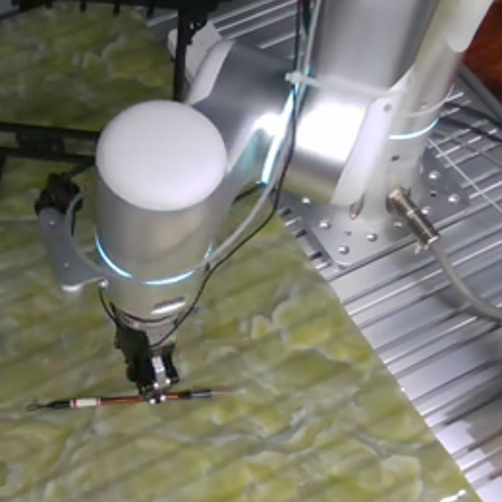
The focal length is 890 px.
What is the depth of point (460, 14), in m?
0.899
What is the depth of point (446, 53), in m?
0.964
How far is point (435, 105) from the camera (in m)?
1.047
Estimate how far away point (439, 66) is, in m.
0.982
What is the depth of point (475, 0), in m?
0.883
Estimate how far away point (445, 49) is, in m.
0.957
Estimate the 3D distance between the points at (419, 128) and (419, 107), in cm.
4.2
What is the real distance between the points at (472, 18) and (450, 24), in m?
0.021
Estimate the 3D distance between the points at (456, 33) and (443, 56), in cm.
3.9
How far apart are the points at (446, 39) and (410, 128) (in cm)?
14.0
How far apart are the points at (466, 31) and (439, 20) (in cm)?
3.7
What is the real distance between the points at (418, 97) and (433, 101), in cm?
2.7
